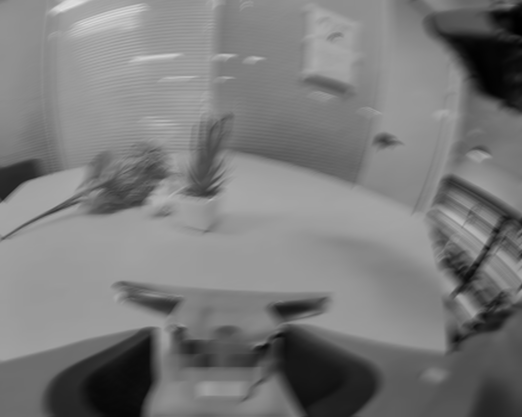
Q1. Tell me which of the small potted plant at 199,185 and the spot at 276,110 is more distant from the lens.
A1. The spot at 276,110

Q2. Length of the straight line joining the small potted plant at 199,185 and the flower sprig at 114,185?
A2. 16.4 cm

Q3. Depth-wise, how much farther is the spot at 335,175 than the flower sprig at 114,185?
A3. 107.5 cm

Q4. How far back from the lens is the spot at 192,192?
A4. 21.7 cm

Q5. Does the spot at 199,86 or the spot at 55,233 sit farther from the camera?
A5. The spot at 199,86

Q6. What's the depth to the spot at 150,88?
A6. 83.4 cm

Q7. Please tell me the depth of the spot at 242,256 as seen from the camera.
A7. 19.1 cm

